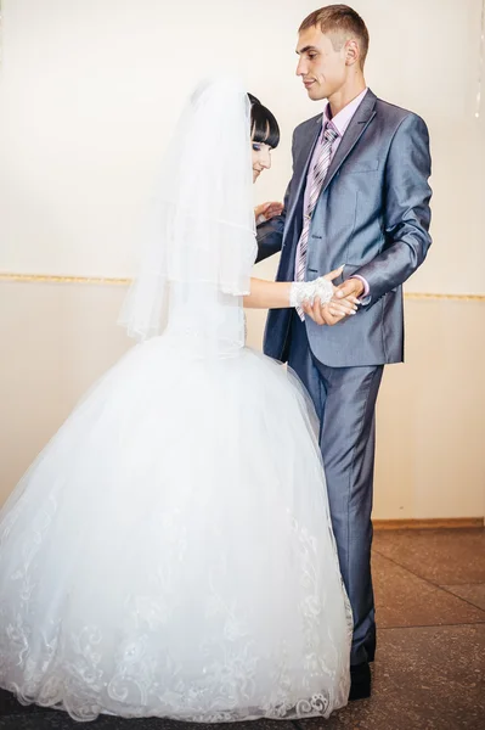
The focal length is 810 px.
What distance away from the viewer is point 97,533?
180 cm

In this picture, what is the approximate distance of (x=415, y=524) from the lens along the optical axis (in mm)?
4031

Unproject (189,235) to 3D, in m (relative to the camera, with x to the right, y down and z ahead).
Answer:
(-0.13, -0.32, 1.98)

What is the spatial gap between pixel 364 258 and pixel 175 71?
1825mm

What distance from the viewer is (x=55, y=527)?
6.10 ft

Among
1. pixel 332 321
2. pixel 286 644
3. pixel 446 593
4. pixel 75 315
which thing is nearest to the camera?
pixel 286 644

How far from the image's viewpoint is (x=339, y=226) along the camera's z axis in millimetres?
2182

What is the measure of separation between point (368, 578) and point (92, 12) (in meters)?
2.66

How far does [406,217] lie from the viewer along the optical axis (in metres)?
2.11

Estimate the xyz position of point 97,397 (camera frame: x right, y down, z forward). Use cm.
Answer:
(-36, 8, 203)

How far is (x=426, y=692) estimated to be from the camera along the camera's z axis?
2088 mm

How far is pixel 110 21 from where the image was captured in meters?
3.51

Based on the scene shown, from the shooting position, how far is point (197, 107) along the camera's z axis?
2033 mm

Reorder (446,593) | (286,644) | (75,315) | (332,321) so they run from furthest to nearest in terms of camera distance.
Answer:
(75,315) > (446,593) > (332,321) > (286,644)

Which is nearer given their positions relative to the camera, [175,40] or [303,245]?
[303,245]

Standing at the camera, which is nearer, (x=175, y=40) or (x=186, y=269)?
(x=186, y=269)

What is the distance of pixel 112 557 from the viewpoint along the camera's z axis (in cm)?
177

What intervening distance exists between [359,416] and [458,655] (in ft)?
2.62

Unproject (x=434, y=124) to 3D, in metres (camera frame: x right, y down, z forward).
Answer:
(0.93, -1.16, 3.91)

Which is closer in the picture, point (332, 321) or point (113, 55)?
point (332, 321)

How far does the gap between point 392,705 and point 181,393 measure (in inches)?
36.9

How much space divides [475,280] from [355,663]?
2463 millimetres

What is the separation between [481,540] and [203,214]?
2558 mm
